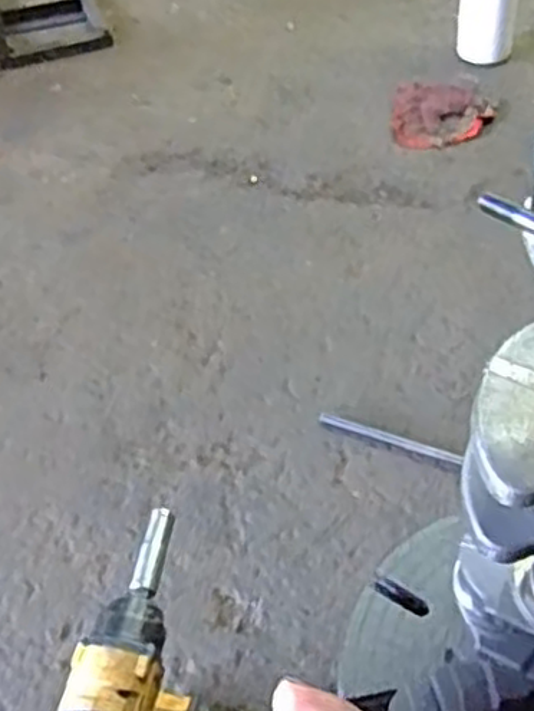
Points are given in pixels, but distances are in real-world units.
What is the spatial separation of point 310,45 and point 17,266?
74.7cm

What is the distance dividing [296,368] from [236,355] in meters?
0.085

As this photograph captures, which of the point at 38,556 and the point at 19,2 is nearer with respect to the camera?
the point at 38,556

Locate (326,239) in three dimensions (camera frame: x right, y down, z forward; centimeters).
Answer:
(8.8, -17.1, 128.1)

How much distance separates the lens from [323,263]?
1248 mm

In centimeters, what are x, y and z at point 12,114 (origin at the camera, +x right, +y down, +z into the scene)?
(-45.1, -42.7, 154.8)

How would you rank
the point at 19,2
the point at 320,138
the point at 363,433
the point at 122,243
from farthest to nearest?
the point at 19,2 > the point at 320,138 > the point at 122,243 > the point at 363,433

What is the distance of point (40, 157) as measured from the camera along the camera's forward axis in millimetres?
1452

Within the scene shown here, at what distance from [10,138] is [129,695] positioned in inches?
43.69

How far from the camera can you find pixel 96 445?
1.074 m

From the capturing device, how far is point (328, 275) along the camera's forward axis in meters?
1.233

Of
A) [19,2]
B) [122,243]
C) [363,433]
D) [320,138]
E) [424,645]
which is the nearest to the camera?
[424,645]

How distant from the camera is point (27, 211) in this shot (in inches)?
53.84

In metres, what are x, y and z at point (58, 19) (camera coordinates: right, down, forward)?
(-0.426, -0.686, 1.774)

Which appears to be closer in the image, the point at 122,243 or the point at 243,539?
the point at 243,539

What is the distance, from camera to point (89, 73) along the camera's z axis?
1.634 meters

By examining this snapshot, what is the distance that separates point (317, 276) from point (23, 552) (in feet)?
1.747

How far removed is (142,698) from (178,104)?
114.9 centimetres

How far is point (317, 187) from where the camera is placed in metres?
1.399

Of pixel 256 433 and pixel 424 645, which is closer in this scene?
pixel 424 645

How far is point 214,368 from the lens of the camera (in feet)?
3.753

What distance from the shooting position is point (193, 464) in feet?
3.444

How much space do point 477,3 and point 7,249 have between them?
0.920m
